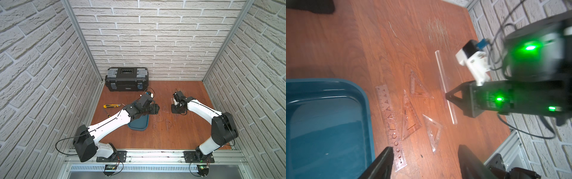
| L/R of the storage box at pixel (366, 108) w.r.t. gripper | Left. |
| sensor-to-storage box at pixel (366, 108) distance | 0.20 m. |
